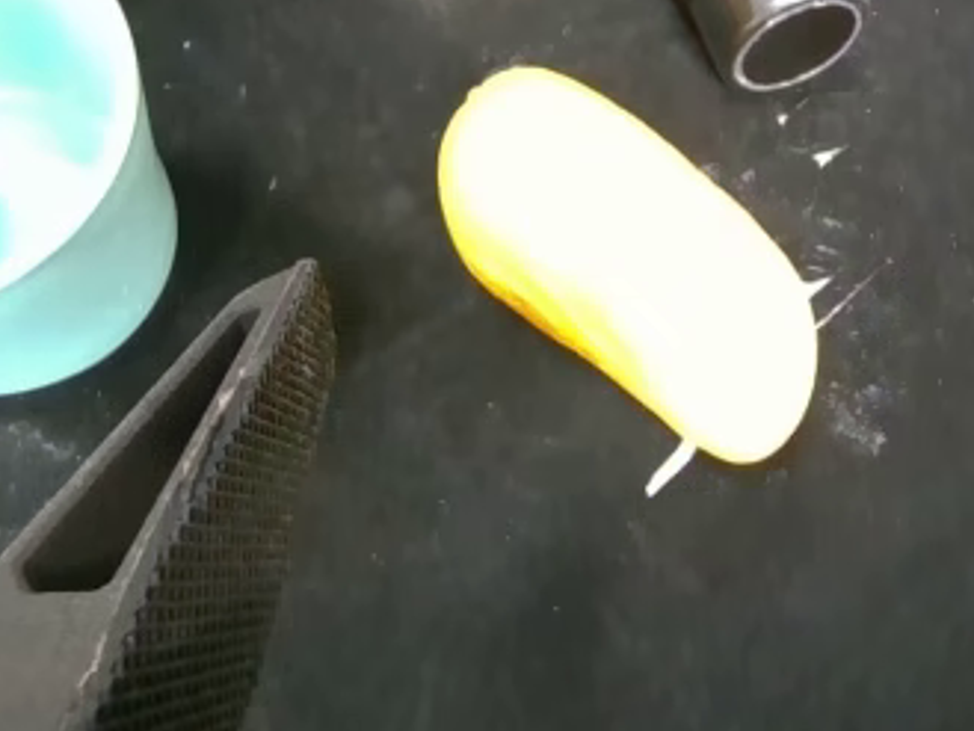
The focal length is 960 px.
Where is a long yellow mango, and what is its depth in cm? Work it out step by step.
Pixel: (602, 238)
Endpoints: (453, 122), (811, 390)
Size in pixels = √((811 - 453)² + (390 - 122)²) = 447 px
Actual size ≈ 11.5 cm
Distance = focal length · actual size / size in pixels = 960 · 11.5 / 447 = 24.7 cm
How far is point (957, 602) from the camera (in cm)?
28.3
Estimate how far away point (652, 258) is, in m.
0.235
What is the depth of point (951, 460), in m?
0.294
